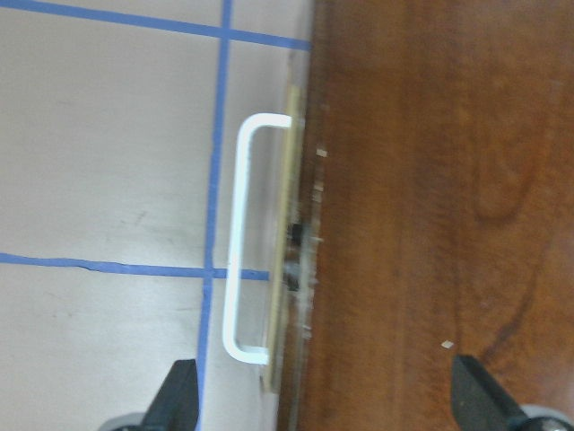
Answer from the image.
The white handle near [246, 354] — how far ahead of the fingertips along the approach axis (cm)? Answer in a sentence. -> In the pointing direction, the distance still to close between the jaws and the white handle near [246, 354] is 14.6 cm.
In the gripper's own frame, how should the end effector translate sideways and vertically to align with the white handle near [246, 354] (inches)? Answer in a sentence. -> The sideways and vertical offset from the gripper's axis to the white handle near [246, 354] is 1.8 in left and 2.5 in down.
